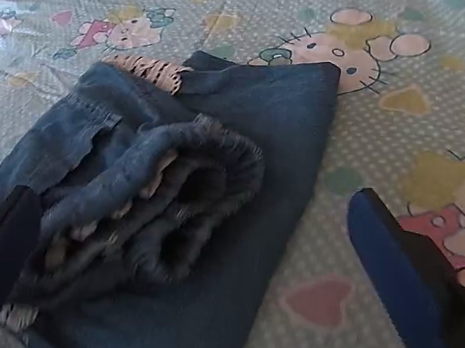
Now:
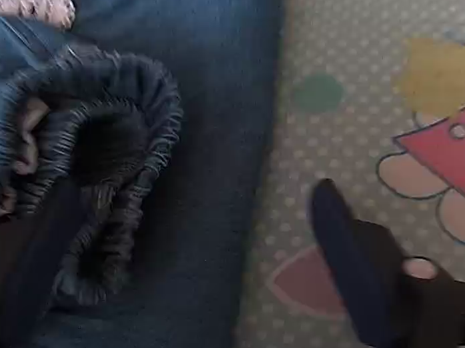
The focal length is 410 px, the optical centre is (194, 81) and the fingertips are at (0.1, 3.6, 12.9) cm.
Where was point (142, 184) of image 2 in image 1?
[214, 218]
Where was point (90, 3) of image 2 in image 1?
[193, 82]
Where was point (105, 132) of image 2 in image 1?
[198, 180]
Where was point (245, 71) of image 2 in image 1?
[299, 158]
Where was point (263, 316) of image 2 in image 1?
[272, 323]
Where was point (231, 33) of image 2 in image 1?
[292, 126]
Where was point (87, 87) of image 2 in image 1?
[206, 149]
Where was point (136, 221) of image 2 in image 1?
[205, 239]
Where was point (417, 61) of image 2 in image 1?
[421, 167]
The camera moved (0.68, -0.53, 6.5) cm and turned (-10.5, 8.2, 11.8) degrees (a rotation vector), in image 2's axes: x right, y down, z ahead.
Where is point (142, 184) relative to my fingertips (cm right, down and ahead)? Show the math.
Match in image 1: (214, 218)
Lens distortion: too large to triangulate
Depth: about 13.2 cm
Right of the camera = (x - centre x) * depth / focal length = (142 - 194) * 13.2 / 410 = -1.7 cm
Down from the camera = (y - centre y) * depth / focal length = (184 - 81) * 13.2 / 410 = 3.3 cm
From the fingertips = (right, down, depth) - fingertips = (-1.7, 3.3, 13.2) - (0.1, 3.6, 12.9) = (-1.8, -0.3, 0.3) cm
Would the fingertips close on that exact spot? yes
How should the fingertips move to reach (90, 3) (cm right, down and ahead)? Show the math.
Match in image 1: (193, 82)
Lens distortion: too large to triangulate
Depth: about 20.2 cm
Right of the camera: about -5.3 cm
Down from the camera: about -4.0 cm
From the fingertips = (right, down, depth) - fingertips = (-5.3, -4.0, 20.2) - (0.1, 3.6, 12.9) = (-5.4, -7.6, 7.3) cm
Would the fingertips close on that exact spot? no
